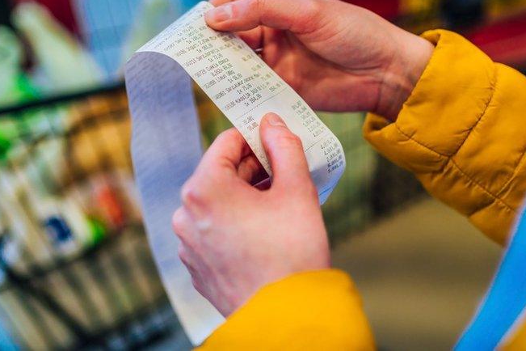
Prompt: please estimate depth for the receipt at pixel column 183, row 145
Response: The depth of the receipt at pixel column 183, row 145 is 41.1 cm.

